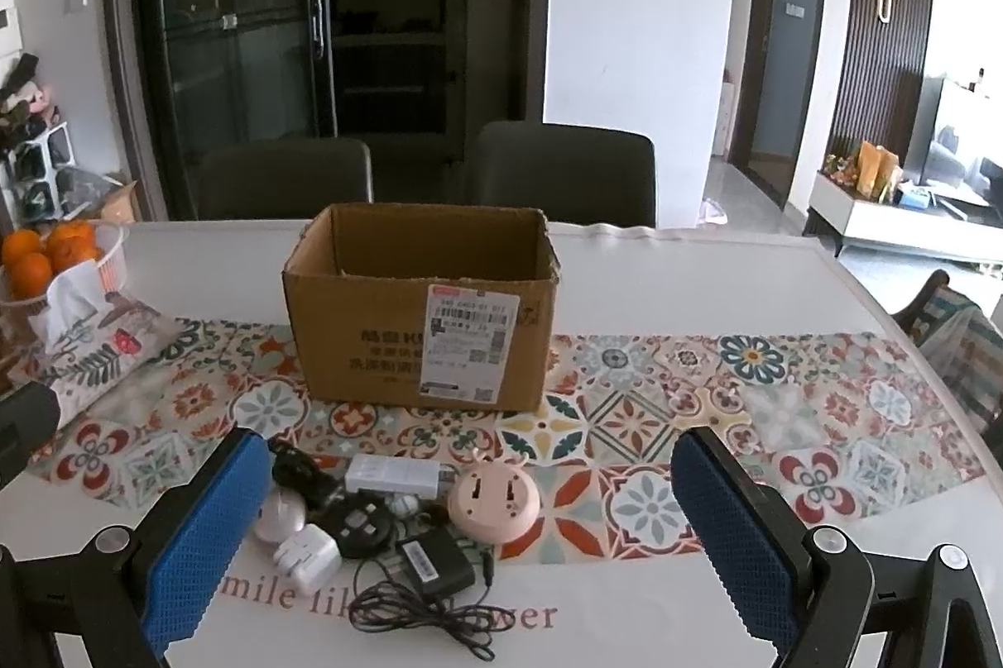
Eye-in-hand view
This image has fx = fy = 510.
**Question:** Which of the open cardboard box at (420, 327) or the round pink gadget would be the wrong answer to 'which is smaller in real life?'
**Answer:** the open cardboard box

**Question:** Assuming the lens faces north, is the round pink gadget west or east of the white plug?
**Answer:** east

